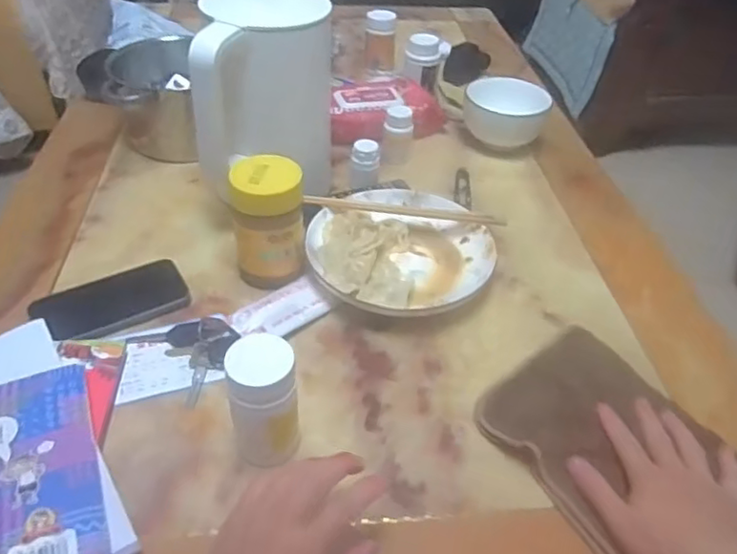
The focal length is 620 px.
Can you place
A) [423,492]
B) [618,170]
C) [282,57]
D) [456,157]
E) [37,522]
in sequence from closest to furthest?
[37,522] < [423,492] < [282,57] < [456,157] < [618,170]

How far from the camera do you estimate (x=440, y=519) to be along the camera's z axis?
1.549 ft

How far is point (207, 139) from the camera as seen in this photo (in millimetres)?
630

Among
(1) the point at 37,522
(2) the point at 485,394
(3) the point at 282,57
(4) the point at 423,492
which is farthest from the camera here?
(3) the point at 282,57

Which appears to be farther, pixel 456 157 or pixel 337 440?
pixel 456 157

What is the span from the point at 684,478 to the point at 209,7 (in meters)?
0.62

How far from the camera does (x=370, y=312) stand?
0.62 m

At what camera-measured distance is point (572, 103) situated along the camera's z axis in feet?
5.87

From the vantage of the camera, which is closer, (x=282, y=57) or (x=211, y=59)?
(x=211, y=59)

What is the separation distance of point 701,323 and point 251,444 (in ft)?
1.50

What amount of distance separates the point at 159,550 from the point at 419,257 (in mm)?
386

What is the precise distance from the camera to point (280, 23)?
63.7 centimetres

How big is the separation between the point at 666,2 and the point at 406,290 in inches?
55.87

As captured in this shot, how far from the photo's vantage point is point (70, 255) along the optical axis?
0.68 m

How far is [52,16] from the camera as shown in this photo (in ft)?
4.87

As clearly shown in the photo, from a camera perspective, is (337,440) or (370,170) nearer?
(337,440)

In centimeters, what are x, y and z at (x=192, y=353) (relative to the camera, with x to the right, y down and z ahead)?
(-16.5, 7.2, 57.5)

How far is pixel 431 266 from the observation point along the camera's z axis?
2.224ft

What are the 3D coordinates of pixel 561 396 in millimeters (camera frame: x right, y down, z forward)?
(172, 107, 549)

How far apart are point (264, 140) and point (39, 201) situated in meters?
0.30

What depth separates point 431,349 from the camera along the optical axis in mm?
602

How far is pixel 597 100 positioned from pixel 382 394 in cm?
149.9

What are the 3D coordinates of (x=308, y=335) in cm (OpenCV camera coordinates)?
(-5.9, 5.8, 60.4)
